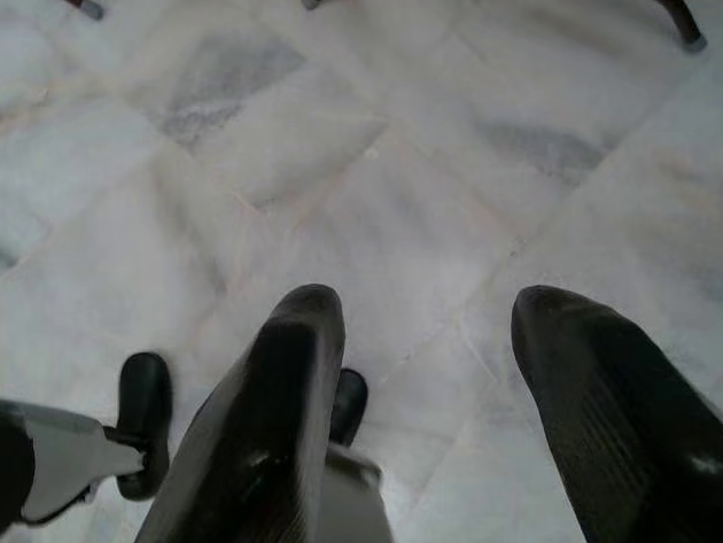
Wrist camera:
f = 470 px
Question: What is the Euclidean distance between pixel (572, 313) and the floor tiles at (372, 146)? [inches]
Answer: 26.4 inches or so.

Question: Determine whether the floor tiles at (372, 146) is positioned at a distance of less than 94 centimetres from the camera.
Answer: Yes.

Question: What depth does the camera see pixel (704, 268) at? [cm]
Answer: Around 65.6 centimetres.

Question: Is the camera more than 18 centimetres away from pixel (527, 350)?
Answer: No.

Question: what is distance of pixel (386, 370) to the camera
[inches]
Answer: That's 25.5 inches.

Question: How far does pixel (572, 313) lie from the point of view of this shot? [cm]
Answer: Roughly 8.0 centimetres from the viewpoint.

